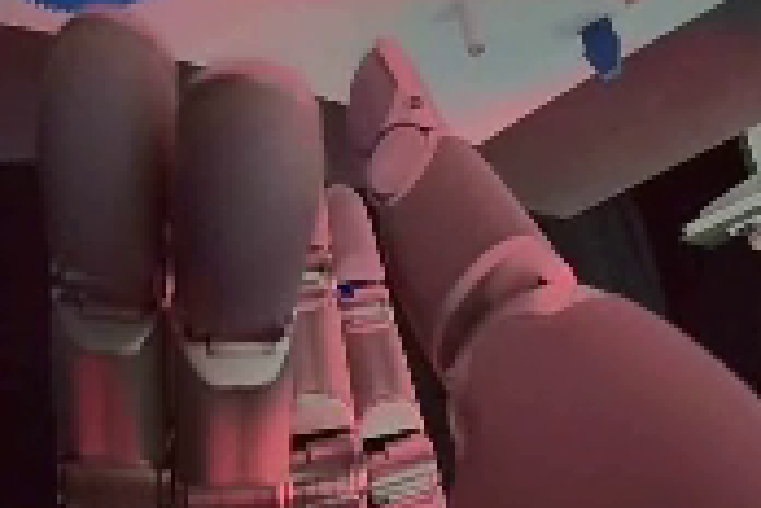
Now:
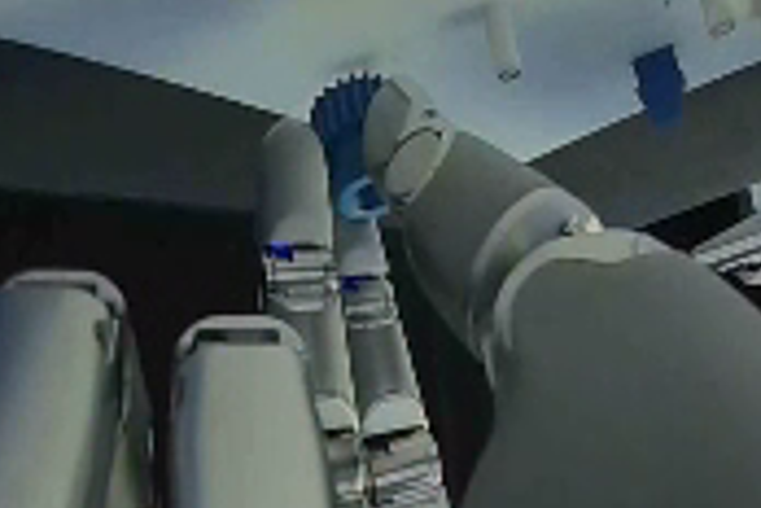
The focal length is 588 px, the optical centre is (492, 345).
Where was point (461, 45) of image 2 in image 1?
[443, 34]
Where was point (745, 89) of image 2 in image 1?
[688, 46]
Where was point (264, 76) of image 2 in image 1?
[305, 69]
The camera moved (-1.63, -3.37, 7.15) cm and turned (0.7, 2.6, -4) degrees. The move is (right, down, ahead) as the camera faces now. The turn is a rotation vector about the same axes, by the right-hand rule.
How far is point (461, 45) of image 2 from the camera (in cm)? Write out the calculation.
Same point in image 1: (443, 34)
Lens distortion: too large to triangulate
Estimated depth ≈ 18.6 cm
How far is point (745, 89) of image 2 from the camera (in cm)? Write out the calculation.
Same point in image 1: (688, 46)
Lens distortion: too large to triangulate
Estimated depth ≈ 30.9 cm
